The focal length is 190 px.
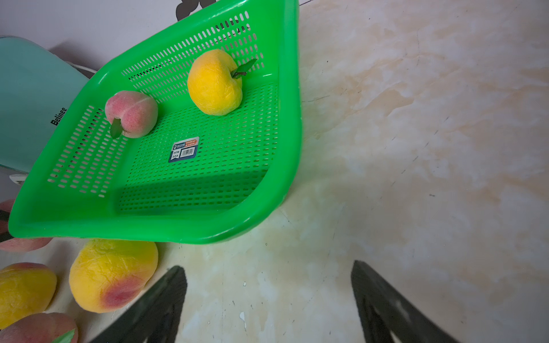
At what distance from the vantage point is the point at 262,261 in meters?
0.193

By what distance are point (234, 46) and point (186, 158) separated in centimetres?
16.6

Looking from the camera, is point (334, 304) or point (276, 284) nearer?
point (334, 304)

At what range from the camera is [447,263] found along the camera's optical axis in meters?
0.140

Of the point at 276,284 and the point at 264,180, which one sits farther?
the point at 276,284

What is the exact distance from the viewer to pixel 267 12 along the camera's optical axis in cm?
23.1

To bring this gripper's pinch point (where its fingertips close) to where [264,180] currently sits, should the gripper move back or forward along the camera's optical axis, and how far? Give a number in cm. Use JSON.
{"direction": "forward", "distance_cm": 3.1}

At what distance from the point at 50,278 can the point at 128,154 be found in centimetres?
20.2

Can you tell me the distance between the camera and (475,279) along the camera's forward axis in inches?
5.17

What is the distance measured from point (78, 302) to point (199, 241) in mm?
176

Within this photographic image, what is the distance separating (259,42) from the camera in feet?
0.863

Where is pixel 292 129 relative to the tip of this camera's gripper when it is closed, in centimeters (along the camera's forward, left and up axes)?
(3.8, -1.6, 7.5)

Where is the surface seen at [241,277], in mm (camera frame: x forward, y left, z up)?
(195, 28, -105)

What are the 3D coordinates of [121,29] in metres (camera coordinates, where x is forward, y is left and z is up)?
(0.453, 0.349, 0.302)

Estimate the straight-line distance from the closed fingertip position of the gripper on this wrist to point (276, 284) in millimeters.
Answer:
99

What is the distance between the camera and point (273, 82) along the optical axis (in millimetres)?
287

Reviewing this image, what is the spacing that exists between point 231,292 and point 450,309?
6.89 inches

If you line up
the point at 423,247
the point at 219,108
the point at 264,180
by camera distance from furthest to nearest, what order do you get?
the point at 219,108 > the point at 423,247 > the point at 264,180

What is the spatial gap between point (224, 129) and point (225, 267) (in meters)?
0.173

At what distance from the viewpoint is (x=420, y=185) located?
0.165 m

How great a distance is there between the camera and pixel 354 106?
22.0 centimetres

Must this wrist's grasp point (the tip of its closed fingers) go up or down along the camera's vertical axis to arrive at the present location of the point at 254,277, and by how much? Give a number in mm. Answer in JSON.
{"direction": "down", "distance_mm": 52}

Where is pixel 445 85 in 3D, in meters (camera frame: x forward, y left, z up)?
(0.189, -0.174, 0.075)

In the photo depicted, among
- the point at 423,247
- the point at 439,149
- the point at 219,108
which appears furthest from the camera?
the point at 219,108

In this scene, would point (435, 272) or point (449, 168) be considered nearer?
point (435, 272)

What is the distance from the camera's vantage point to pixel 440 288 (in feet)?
0.447

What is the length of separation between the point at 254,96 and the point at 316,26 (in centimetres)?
14.5
